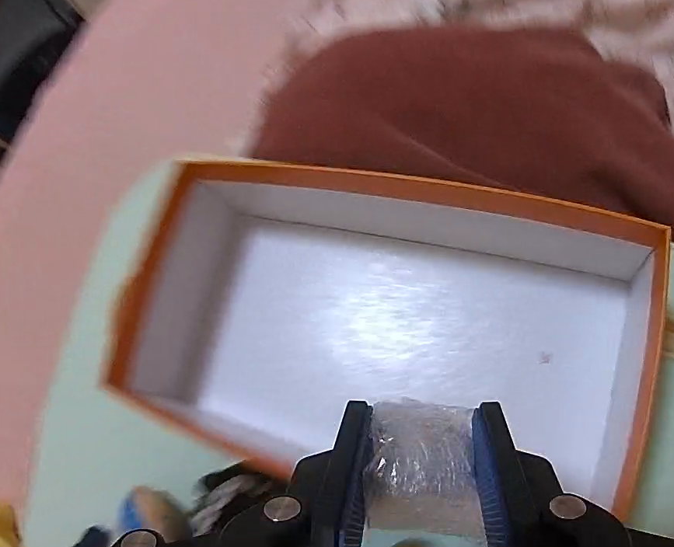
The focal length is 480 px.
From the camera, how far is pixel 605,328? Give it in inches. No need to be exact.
9 inches

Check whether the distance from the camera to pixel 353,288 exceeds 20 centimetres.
yes

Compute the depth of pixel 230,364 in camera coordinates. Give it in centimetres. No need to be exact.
28 centimetres

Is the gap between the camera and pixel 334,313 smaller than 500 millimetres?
yes

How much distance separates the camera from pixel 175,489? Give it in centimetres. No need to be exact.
27 centimetres

